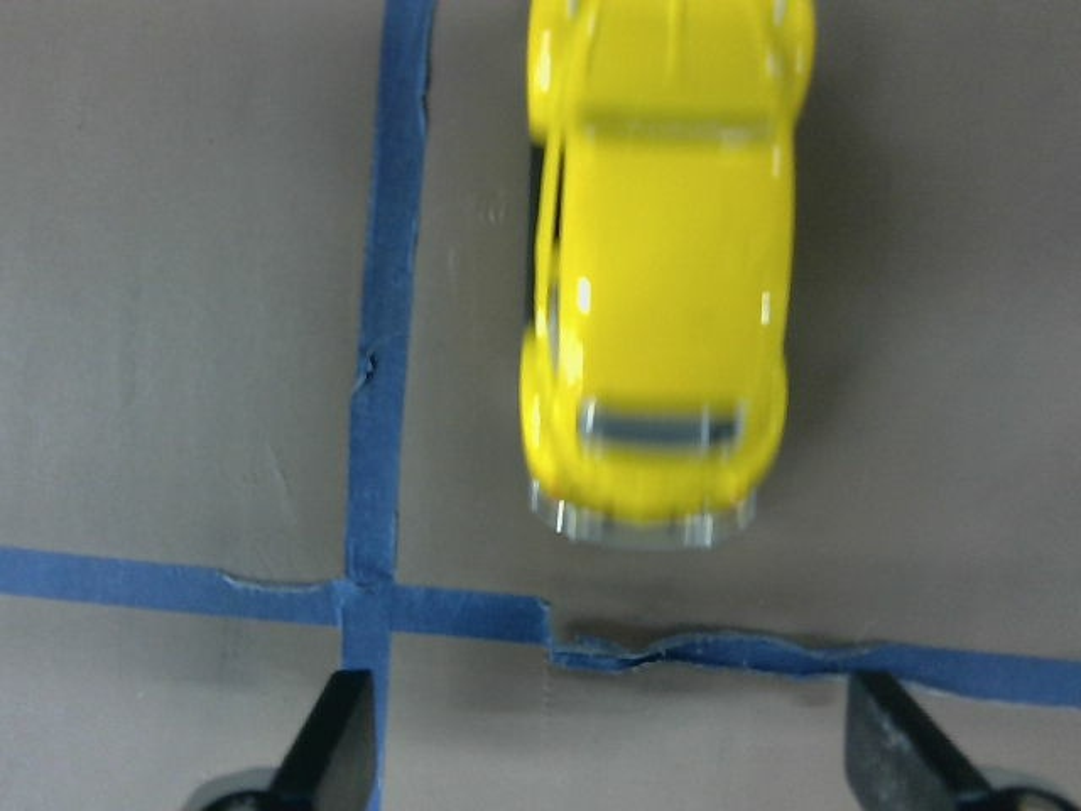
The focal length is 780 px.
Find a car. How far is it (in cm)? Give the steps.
Location: (662, 272)
Opposite edges: (532, 268), (790, 274)
Size in the image = √((790 - 532)² + (274 - 268)²) = 258 px
Physical size ≈ 4.3 cm
Depth = focal length × physical size / size in the image = 780 × 4.3 / 258 = 13.0 cm
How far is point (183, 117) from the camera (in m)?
0.155
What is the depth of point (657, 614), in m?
0.164
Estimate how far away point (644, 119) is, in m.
0.121
